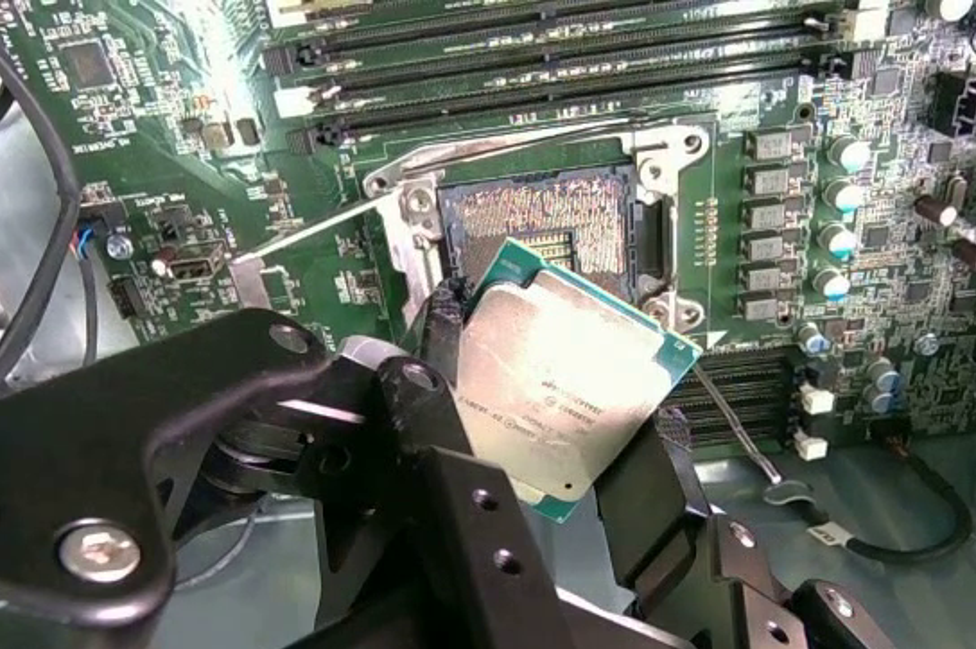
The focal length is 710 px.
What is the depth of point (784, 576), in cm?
23.1
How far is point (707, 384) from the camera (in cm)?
22.2
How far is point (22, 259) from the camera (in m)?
0.24
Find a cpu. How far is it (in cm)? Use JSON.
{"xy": [553, 404], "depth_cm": 14.4}
